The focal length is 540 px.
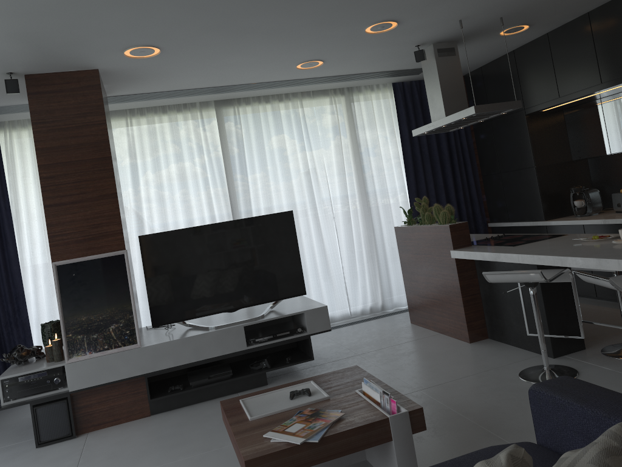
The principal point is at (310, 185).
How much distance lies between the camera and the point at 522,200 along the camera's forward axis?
18.9 feet

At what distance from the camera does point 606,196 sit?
5528 millimetres

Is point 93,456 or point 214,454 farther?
point 93,456

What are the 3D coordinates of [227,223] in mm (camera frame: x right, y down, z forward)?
(-666, 302, 4278)

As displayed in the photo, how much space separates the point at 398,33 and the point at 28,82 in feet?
9.18

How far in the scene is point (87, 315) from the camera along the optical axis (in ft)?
12.4

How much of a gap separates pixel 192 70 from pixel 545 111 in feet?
11.8

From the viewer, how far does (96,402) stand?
12.3ft

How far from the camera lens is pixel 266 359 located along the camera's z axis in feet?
13.4

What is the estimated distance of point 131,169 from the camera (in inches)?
211

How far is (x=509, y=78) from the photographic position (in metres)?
5.68

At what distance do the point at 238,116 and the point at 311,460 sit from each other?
404 centimetres

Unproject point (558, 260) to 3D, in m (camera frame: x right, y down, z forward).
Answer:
(1.47, 0.45, 3.19)

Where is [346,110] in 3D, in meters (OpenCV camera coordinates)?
(0.41, -0.86, 6.13)

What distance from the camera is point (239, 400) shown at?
2847 millimetres

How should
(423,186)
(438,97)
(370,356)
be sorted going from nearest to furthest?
1. (370,356)
2. (438,97)
3. (423,186)

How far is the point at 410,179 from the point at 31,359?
13.5ft

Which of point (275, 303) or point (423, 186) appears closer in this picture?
point (275, 303)

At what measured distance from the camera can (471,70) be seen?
6.25 m

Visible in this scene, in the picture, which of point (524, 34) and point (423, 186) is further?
point (423, 186)

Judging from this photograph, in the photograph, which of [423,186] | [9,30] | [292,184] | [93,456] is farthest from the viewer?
[423,186]

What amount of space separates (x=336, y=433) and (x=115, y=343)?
2.15 m

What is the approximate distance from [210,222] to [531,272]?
3.38 metres
